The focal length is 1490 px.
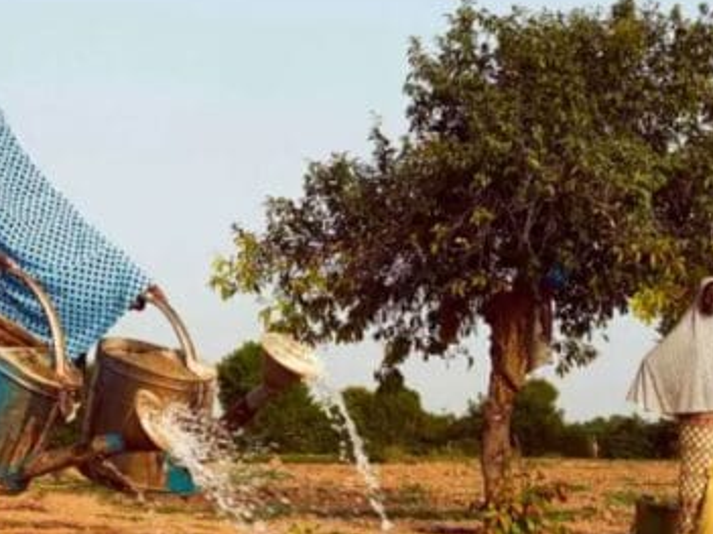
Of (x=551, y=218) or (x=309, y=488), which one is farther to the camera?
(x=309, y=488)

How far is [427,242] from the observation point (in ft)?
37.5

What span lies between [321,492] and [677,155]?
495 cm

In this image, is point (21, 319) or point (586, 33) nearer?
point (21, 319)

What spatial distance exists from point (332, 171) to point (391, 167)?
0.50 metres

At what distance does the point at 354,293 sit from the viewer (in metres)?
11.8

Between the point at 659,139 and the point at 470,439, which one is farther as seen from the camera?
the point at 470,439

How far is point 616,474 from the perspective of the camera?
59.8 ft

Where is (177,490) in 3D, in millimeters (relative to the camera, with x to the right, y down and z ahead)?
(-413, 517, 3422)

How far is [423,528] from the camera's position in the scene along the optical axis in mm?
10982

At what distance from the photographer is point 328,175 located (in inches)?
474

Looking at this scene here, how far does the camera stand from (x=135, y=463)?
3409mm

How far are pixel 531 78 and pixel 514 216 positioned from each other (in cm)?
103

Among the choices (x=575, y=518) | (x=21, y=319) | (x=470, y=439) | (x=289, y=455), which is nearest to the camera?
(x=21, y=319)

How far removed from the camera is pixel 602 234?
36.2 ft

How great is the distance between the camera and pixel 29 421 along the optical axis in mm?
2916

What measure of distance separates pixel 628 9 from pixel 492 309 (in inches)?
102

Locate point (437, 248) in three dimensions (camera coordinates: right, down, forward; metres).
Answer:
(0.60, -0.13, 11.11)

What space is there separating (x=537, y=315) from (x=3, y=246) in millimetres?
8430

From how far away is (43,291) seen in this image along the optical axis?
3.15m

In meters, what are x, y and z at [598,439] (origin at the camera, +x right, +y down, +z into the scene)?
(3.74, 2.68, 23.33)

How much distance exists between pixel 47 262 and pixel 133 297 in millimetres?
219

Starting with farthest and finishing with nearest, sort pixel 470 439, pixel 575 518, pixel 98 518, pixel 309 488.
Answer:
1. pixel 470 439
2. pixel 309 488
3. pixel 575 518
4. pixel 98 518
